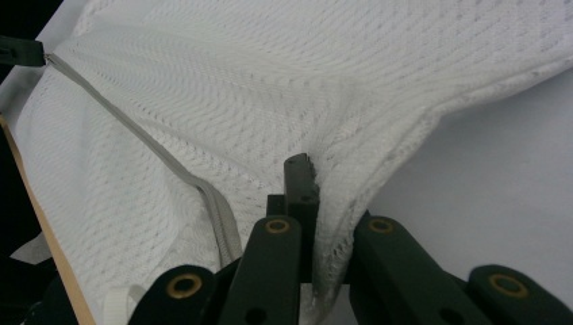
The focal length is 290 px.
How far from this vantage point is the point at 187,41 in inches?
8.38

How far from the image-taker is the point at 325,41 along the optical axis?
16.4 cm

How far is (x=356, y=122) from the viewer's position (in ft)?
0.35

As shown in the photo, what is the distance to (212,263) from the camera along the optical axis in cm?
12.5

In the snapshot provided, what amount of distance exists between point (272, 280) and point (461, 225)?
0.08m

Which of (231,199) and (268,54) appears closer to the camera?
(231,199)

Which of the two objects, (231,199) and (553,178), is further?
(231,199)

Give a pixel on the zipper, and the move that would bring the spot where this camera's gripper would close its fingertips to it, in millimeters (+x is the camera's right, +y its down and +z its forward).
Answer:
(173, 163), offset (-76, -6, 63)

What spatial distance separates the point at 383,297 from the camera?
5.6 cm

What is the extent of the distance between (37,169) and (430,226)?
11.78 inches

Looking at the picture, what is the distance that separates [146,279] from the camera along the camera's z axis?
0.498 ft

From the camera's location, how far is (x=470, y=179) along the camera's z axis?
0.11 meters

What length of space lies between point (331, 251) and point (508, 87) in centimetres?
7.2

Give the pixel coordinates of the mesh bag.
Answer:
(270, 81)

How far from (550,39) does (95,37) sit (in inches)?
13.27

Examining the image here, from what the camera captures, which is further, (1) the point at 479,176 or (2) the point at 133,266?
(2) the point at 133,266

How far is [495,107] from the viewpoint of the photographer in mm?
92

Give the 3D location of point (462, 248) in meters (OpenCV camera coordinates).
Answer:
(0.061, 0.030, 0.101)

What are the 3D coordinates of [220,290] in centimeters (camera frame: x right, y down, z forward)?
(-1.3, 2.5, 5.8)
